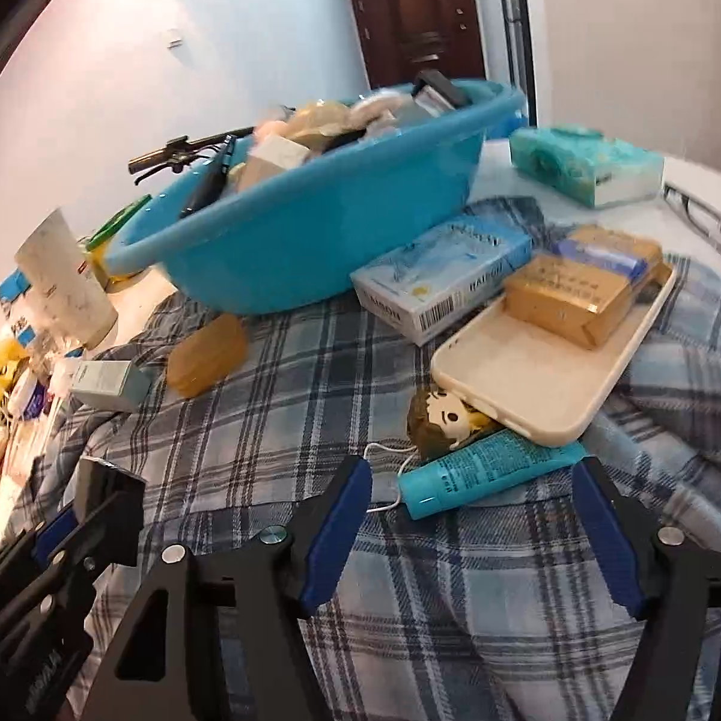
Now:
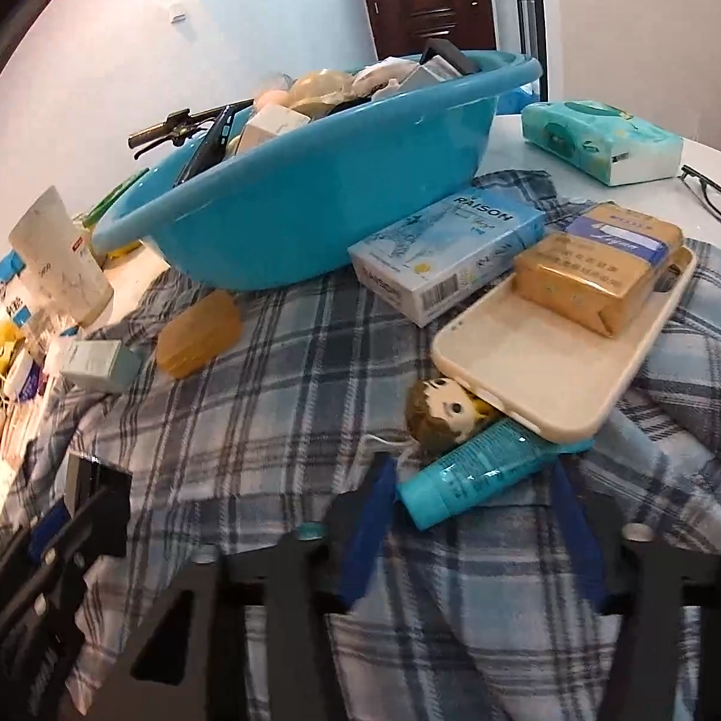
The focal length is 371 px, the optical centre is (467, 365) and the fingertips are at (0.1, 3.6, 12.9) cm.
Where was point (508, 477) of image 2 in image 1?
[503, 477]
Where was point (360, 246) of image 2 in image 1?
[361, 272]
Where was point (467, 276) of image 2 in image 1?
[461, 297]
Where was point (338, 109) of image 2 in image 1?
[336, 142]
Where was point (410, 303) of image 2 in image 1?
[409, 324]
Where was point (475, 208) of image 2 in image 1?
[467, 235]
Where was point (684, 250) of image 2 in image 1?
[664, 266]
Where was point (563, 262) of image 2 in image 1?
[548, 282]
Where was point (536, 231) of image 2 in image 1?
[524, 255]
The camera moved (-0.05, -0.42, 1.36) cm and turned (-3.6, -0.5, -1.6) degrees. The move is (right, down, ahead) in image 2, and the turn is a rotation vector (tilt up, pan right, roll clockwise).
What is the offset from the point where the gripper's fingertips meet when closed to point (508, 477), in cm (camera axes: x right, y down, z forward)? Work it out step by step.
Match in image 1: (503, 477)
Lens distortion: small
With the camera's turn undone = (503, 477) rotated by (3.6, 0.5, 1.6) degrees = (503, 453)
Parallax in y = 453 - 477 = -24 px
Pixels from centre = 453 - 365 = 88 px
Depth = (focal length * move down - pixels from centre * move ahead) / parallax = (371 * (-0.42) - 88 * 1.36) / (-24) = (-155.82 - 119.68) / (-24) = -275.5 / (-24) = 11.5 cm
Right of the camera = (x - centre x) * depth / focal length = (508 - 467) * 11.5 / 371 = 1.3 cm
Down from the camera = (y - centre y) * depth / focal length = (477 - 365) * 11.5 / 371 = 3.5 cm
From the fingertips = (right, down, depth) - fingertips = (1.3, 3.5, 11.5) - (0.1, 3.6, 12.9) = (1.2, -0.1, -1.4) cm
Between the fingers? yes
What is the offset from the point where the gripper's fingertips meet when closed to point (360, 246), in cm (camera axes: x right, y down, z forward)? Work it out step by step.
Match in image 1: (361, 272)
Lens distortion: small
With the camera's turn undone = (361, 272) rotated by (3.6, 0.5, 1.6) degrees = (366, 244)
Parallax in x = 366 - 360 = 6 px, too small to triangulate
Depth by eye ~ 17.2 cm
Right of the camera ~ -5.3 cm
Down from the camera ~ -5.9 cm
From the fingertips = (right, down, depth) - fingertips = (-5.3, -5.9, 17.2) - (0.1, 3.6, 12.9) = (-5.4, -9.5, 4.3) cm
Between the fingers? no
